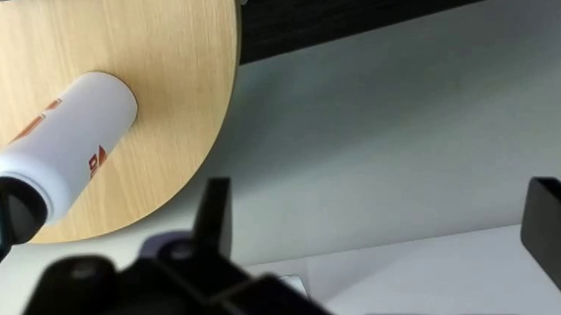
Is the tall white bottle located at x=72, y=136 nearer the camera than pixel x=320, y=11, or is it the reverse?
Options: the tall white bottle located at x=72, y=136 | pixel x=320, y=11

the tall white bottle located at x=72, y=136

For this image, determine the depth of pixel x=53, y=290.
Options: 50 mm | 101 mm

101 mm

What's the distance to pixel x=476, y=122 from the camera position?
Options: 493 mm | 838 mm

838 mm

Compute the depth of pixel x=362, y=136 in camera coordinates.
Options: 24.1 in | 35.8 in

35.8 in

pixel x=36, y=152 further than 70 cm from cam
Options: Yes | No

No

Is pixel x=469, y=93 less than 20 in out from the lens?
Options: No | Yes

No

